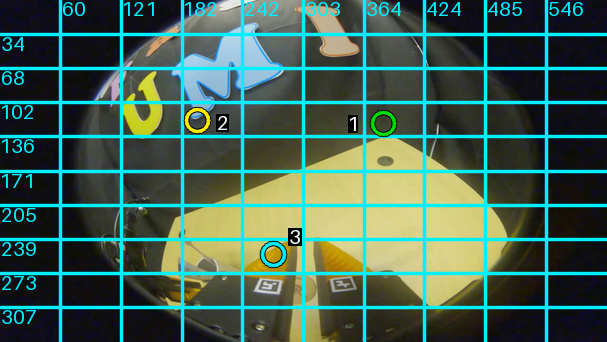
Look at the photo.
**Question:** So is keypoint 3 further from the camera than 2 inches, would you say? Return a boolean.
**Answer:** True

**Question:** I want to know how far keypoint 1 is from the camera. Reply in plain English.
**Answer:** Keypoint 1 appears at a camera distance of 18.0 inches.

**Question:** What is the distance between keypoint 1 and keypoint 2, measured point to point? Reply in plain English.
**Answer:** Keypoint 1 and keypoint 2 sit about 24.5 inches from each other.

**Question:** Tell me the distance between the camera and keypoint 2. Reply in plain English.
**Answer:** The camera is separated from keypoint 2 by 14.7 inches.

